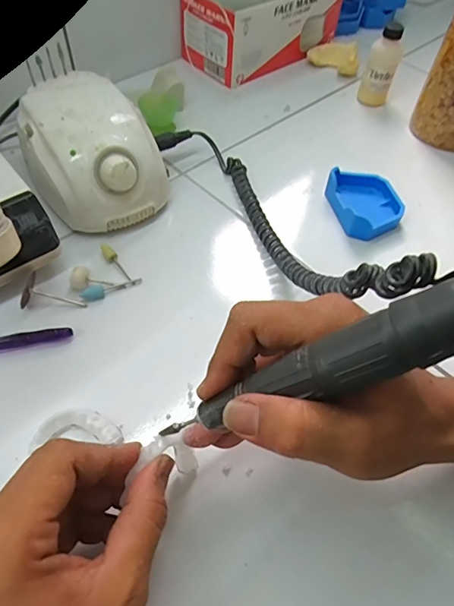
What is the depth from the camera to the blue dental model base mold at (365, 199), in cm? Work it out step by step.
Edges: (328, 202), (403, 202)
Physical size parallel to the image plane ≈ 7.3 cm
Size in pixels = 403 - 328 = 75 px
Focal length ≈ 430 px
Depth = focal length * physical size / size in pixels = 430 * 7.3 / 75 = 41.9 cm
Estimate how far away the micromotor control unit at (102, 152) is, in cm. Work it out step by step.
Edges: (62, 75), (120, 229)
Physical size parallel to the image plane ≈ 15.0 cm
Size in pixels = sqrt((120 - 62)^2 + (229 - 75)^2) = 165 px
Depth = focal length * physical size / size in pixels = 430 * 15.0 / 165 = 39.1 cm
